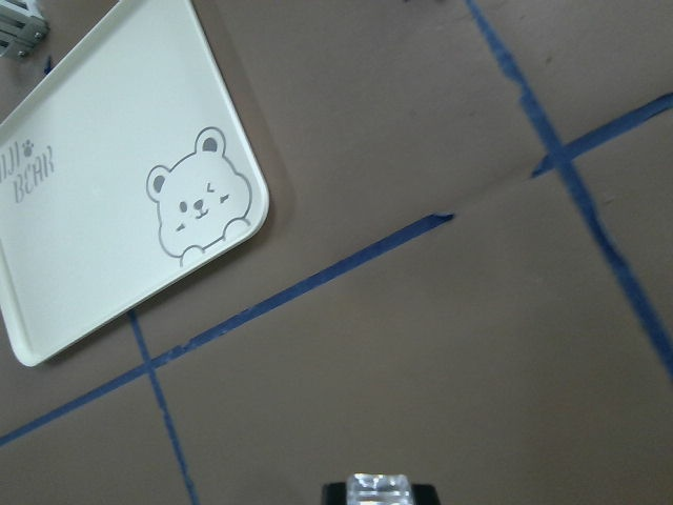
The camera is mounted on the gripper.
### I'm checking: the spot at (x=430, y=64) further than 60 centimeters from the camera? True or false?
false

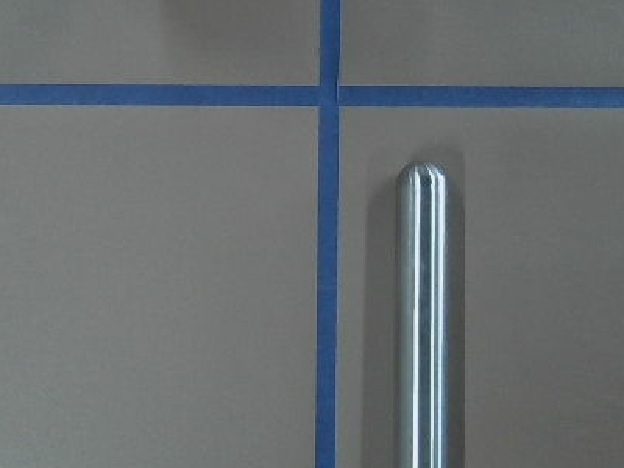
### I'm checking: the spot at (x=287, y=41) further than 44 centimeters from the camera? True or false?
false

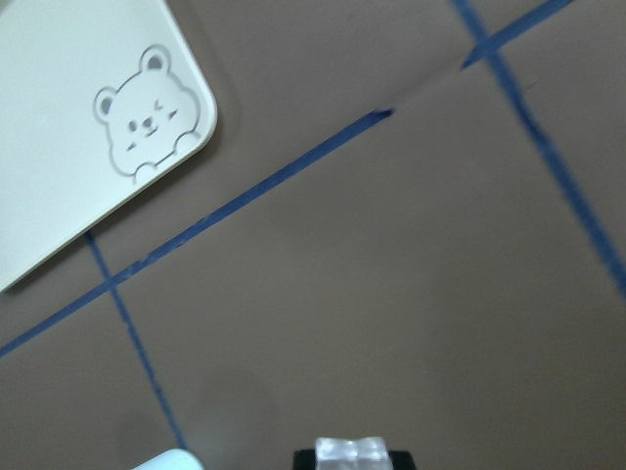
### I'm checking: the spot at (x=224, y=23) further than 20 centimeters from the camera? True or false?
true

